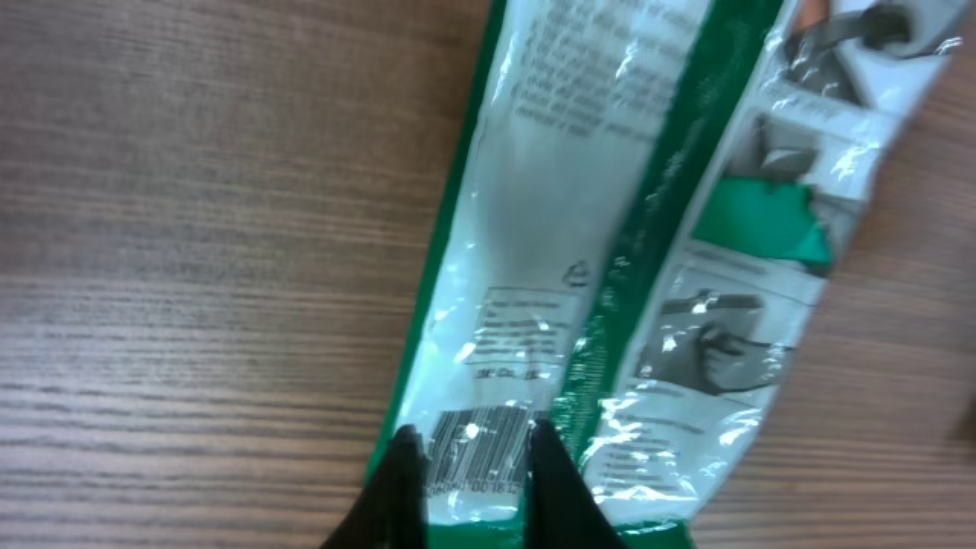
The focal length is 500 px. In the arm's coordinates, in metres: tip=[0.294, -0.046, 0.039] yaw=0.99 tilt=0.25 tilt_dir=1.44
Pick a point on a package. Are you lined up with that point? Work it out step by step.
Package: pixel (682, 124)
Where the gripper would land: (453, 359)
Error right in the image ≈ 0.062 m
Error up in the image ≈ 0.057 m
Image right, in the arm's axes = (cos(yaw), sin(yaw)) = (cos(0.99), sin(0.99)) = (0.549, 0.836)
Image up, in the arm's axes = (-sin(yaw), cos(yaw)) = (-0.836, 0.549)
Move = error right * image right + error up * image up = 0.062 * (0.549, 0.836) + 0.057 * (-0.836, 0.549) = (-0.014, 0.083) m
New position = tip + move = (0.294, -0.046) + (-0.014, 0.083) = (0.280, 0.037) m
Distance to move = sqrt((-0.014)^2 + 0.083^2) = 0.084 m
Lined up (within 0.02 m)? 0.084 >= 0.02, so no
